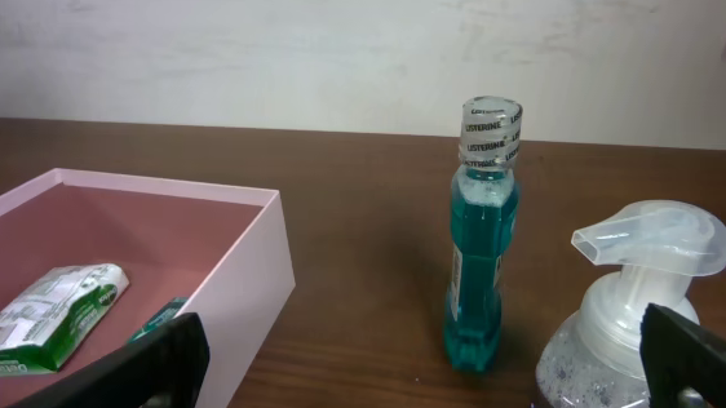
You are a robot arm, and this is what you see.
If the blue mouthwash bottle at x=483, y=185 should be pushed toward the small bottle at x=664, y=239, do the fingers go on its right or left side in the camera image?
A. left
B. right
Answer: A. left
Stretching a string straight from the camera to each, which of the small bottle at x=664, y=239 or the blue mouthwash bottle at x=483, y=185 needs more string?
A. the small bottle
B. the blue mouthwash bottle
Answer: B. the blue mouthwash bottle
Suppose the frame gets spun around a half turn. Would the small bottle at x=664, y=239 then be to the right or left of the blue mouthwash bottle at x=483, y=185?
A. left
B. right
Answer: A. left
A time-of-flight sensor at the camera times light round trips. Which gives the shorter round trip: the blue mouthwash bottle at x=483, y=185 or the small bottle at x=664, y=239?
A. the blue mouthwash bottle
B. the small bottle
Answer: B. the small bottle
